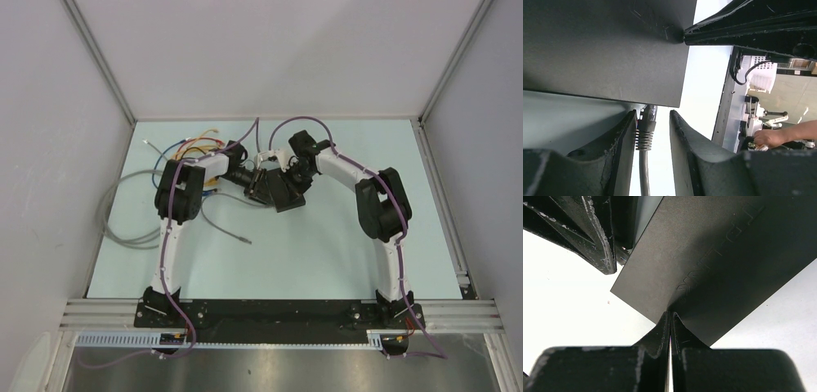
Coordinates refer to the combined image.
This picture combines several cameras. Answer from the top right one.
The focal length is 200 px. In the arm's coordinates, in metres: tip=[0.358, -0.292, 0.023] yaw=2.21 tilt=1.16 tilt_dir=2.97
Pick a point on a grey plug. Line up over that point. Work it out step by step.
Grey plug: at (647, 124)
Spot straight below the gripper: (651, 116)
Error right in the image ≈ -0.004 m
Error up in the image ≈ -0.005 m
Image right, in the arm's axes = (cos(yaw), sin(yaw)) = (cos(2.21), sin(2.21)) = (-0.597, 0.803)
Image up, in the arm's axes = (-sin(yaw), cos(yaw)) = (-0.803, -0.597)
Move = error right * image right + error up * image up = -0.004 * (-0.597, 0.803) + (-0.005) * (-0.803, -0.597) = (0.006, 0.000) m
New position = tip + move = (0.358, -0.292) + (0.006, 0.000) = (0.364, -0.292) m
Distance to move = sqrt(0.006^2 + 0.000^2) = 0.006 m
Already lined up (within 0.02 m)? 0.006 < 0.02, so yes
